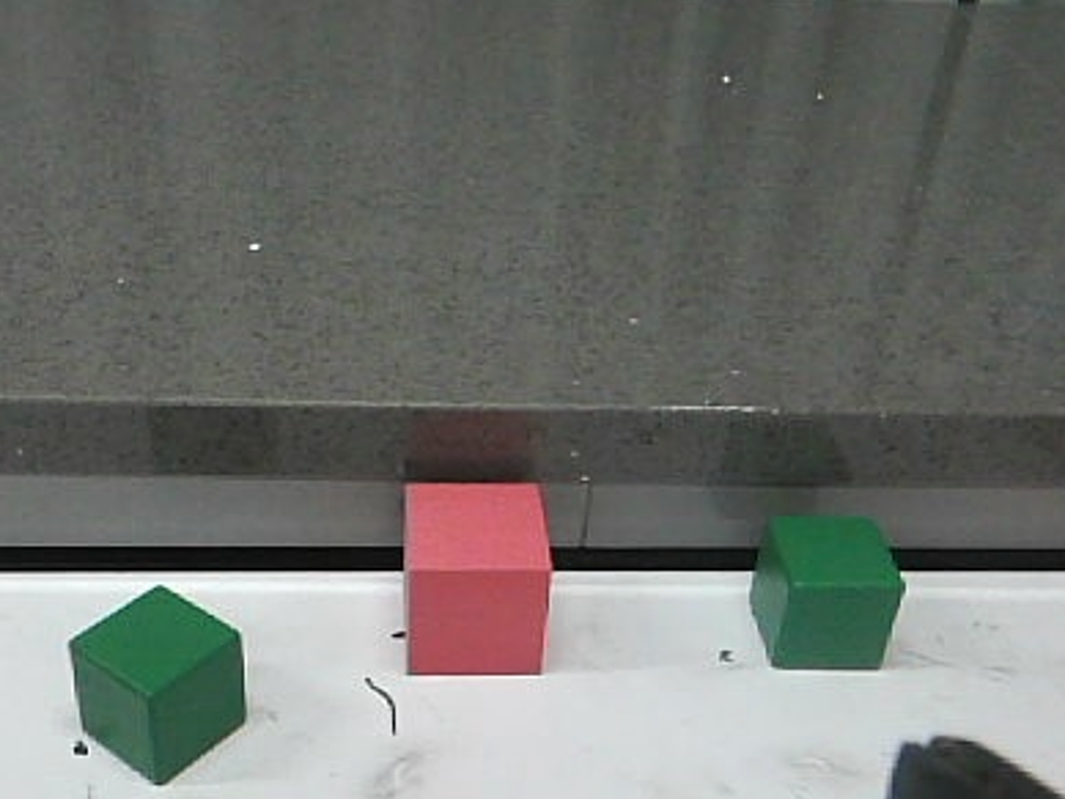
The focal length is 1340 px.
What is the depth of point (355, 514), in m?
0.62
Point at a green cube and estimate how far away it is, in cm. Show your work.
Position in the image: (155, 668)
Edge pixels: (89, 735), (227, 627)
Span in pixels = sqrt((227 - 89)^2 + (735 - 627)^2) = 175 px
Real span ≈ 7.2 cm
Depth = focal length * real span / span in pixels = 1340 * 7.2 / 175 = 55.1 cm
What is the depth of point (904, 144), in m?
0.85
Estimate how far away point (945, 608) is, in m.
0.63
